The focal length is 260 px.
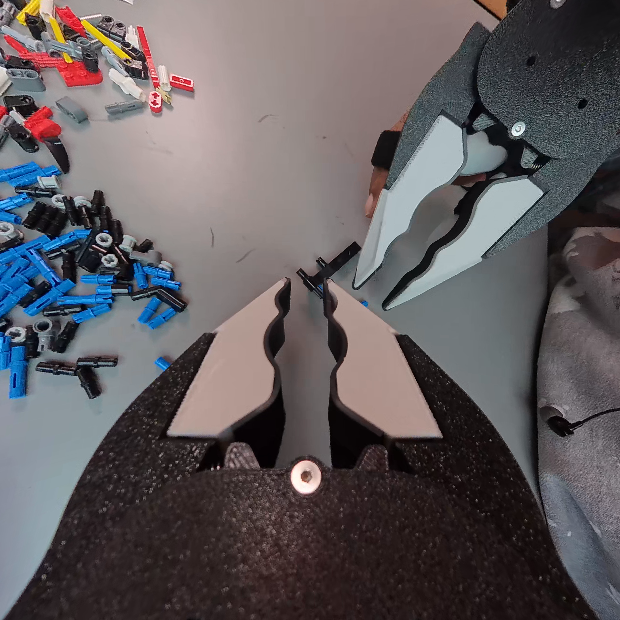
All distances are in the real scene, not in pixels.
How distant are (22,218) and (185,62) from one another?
175 millimetres

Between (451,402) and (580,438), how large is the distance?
194 mm

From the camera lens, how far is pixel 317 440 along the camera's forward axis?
159mm

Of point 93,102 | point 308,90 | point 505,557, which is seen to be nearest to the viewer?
point 505,557

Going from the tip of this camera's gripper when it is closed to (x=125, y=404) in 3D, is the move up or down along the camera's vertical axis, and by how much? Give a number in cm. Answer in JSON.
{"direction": "down", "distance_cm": 6.3}

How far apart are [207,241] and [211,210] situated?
0.080ft

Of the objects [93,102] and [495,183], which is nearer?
[495,183]

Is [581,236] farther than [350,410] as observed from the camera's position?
Yes

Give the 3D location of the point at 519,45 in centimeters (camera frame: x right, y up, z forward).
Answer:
(9.1, 11.5, 11.3)

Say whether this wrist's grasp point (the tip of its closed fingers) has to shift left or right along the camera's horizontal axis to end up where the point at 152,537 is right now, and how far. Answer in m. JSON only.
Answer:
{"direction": "left", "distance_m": 0.026}

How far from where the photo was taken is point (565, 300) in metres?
0.225

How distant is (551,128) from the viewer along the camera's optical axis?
0.122m

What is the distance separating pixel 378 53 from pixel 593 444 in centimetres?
42.3

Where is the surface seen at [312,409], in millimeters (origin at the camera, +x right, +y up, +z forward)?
(2, -63, 163)

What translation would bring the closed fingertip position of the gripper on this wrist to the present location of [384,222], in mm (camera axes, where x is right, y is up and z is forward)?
(44, 38, 2)

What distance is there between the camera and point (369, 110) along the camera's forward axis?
10.49 inches

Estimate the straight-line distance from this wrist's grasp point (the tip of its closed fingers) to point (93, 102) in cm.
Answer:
19.6

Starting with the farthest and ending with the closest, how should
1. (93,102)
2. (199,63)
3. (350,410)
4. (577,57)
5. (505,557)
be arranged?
(199,63)
(93,102)
(577,57)
(350,410)
(505,557)

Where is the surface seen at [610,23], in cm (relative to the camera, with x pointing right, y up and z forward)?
(12.2, 11.7, 10.6)

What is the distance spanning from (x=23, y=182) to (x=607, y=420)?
15.37 inches

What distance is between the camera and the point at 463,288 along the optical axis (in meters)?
0.234

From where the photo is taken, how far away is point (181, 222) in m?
0.172

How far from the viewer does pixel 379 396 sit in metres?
0.073

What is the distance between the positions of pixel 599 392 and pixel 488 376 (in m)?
0.064

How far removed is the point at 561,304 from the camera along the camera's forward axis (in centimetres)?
22.6

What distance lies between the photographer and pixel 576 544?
0.573 ft
